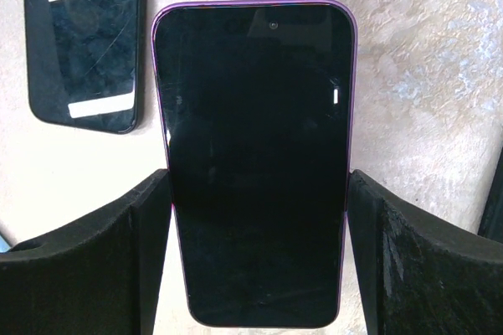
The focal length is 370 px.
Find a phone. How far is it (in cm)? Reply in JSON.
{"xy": [254, 58], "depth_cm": 12.4}
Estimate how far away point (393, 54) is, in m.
0.184
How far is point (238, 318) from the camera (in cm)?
16.7
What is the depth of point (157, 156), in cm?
22.3
